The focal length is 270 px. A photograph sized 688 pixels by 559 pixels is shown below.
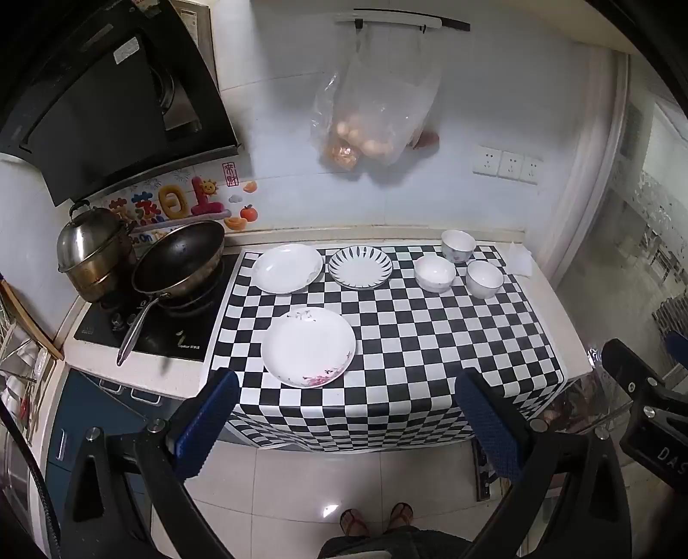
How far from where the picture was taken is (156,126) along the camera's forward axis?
0.364 metres

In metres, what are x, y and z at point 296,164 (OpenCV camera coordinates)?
(-0.140, -0.361, 0.683)

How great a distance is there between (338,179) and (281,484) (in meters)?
1.278

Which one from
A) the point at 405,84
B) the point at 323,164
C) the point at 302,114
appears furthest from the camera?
the point at 323,164

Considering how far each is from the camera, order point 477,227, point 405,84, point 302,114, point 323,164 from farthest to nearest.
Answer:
point 477,227 > point 323,164 > point 302,114 > point 405,84

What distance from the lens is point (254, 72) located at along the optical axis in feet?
1.550

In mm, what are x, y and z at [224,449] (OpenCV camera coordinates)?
(-619, 806, 1067)

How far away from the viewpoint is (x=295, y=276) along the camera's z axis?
74.6 cm

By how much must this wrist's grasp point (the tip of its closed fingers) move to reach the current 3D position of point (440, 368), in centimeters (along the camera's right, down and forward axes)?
(20.6, 13.4, 40.0)

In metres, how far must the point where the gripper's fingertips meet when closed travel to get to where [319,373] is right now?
0.431

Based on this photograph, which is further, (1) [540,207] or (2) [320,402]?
(1) [540,207]

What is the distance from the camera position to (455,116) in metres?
0.561

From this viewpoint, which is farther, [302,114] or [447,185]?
[447,185]

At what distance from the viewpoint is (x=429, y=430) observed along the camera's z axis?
58.7cm

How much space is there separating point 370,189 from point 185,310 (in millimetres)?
633

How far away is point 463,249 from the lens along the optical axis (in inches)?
29.43

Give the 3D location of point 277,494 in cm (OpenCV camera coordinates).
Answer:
(-31.6, 94.3, 92.5)

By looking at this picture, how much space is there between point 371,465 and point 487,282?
944 mm

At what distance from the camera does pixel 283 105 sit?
55.3cm

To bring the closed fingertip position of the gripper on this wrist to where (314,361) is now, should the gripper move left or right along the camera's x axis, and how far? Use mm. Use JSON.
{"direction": "left", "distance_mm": 67}

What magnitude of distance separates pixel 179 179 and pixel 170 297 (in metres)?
0.413

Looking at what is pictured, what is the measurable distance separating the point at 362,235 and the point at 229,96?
1.975 feet

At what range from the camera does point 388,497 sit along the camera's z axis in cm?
90.6

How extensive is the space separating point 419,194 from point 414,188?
0.082ft

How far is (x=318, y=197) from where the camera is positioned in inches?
30.25

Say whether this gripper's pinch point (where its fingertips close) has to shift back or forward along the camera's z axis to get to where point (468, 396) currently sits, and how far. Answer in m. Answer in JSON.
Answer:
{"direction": "back", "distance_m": 0.036}
